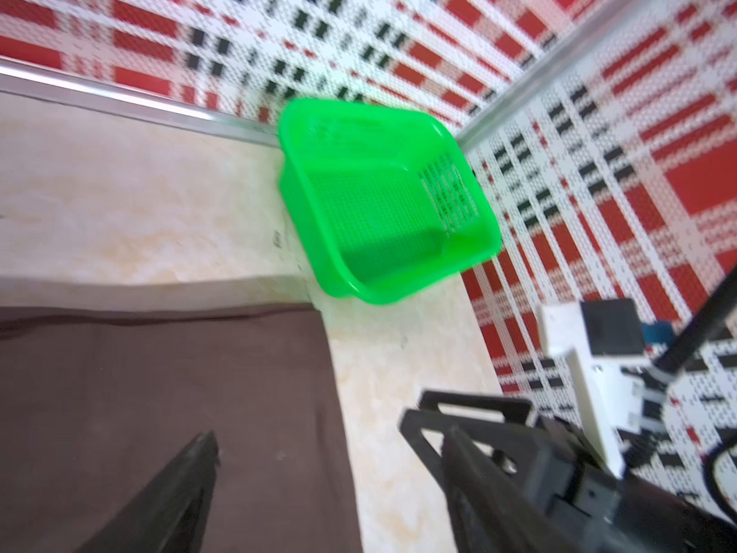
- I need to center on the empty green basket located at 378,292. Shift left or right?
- Hmm, right.
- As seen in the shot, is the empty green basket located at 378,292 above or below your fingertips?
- In the shot, the empty green basket located at 378,292 is above the fingertips.
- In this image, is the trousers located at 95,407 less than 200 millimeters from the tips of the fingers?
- no
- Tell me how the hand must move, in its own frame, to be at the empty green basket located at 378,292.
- It's 58 millimeters right, 88 millimeters down and 240 millimeters forward.
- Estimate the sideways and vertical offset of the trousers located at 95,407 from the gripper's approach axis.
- The in-plane displacement from the gripper axis to the trousers located at 95,407 amounts to 188 millimeters left and 117 millimeters down.
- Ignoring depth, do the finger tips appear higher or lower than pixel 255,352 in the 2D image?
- In the 2D image, the finger tips appear lower than pixel 255,352.
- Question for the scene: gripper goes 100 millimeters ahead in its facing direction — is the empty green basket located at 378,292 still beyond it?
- yes
